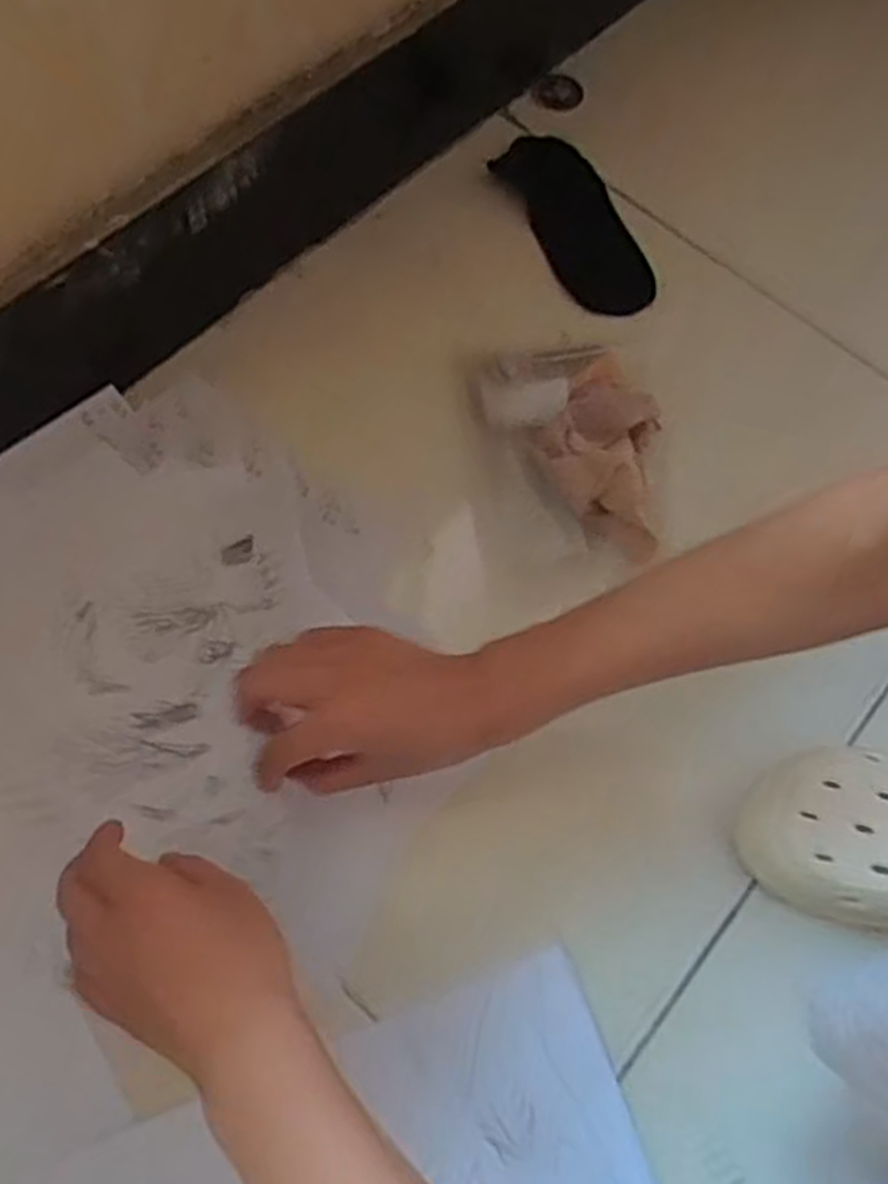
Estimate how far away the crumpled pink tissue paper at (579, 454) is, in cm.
62.1
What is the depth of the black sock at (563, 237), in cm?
73.0
